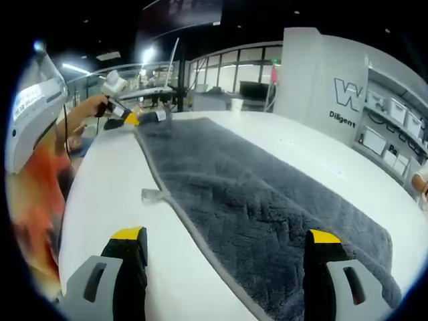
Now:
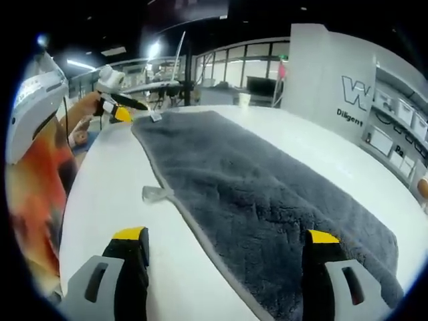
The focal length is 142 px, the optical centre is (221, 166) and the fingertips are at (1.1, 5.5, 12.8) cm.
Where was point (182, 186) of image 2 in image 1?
[178, 189]
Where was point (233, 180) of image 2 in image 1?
[226, 184]
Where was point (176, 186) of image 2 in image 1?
[173, 188]
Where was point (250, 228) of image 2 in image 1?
[241, 227]
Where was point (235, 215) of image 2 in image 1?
[227, 215]
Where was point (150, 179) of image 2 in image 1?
[149, 182]
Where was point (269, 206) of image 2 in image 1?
[260, 207]
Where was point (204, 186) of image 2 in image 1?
[200, 189]
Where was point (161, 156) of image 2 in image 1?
[159, 160]
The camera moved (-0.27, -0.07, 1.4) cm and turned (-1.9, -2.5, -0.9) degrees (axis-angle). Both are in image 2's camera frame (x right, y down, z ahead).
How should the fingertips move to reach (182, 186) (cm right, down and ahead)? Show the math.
Match in image 1: (178, 189)
Lens distortion: small
Corrected for the turn = (178, 189) rotated by (1.9, 2.5, 0.9) degrees = (185, 183)
Parallax in x = 185 - 182 = 3 px, too small to triangulate
Estimated depth ≈ 18.1 cm
Right of the camera ≈ -5.1 cm
Down from the camera ≈ 2.7 cm
From the fingertips = (right, down, depth) - fingertips = (-5.1, 2.7, 18.1) - (1.1, 5.5, 12.8) = (-6.2, -2.8, 5.3) cm
Between the fingers? no
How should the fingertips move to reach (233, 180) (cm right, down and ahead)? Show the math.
Match in image 1: (226, 184)
Lens distortion: small
Corrected for the turn = (226, 184) rotated by (1.9, 2.5, 0.9) degrees = (232, 179)
Parallax in x = 232 - 233 = -1 px, too small to triangulate
Estimated depth ≈ 20.2 cm
Right of the camera = (x - centre x) × depth / focal length = (233 - 221) × 20.2 / 142 = 1.7 cm
Down from the camera = (y - centre y) × depth / focal length = (180 - 166) × 20.2 / 142 = 2.0 cm
From the fingertips = (right, down, depth) - fingertips = (1.7, 2.0, 20.2) - (1.1, 5.5, 12.8) = (0.6, -3.5, 7.4) cm
Between the fingers? no
